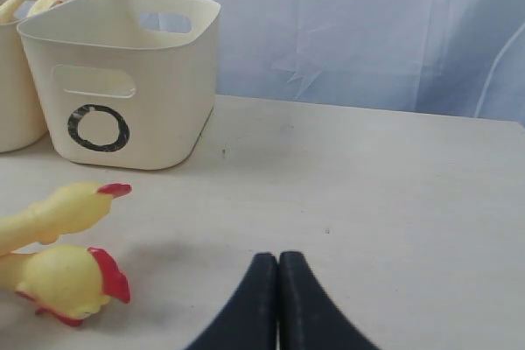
how far to the small rubber chicken @ column 68, row 280 from the fingertips
Use centimeters.
22.9
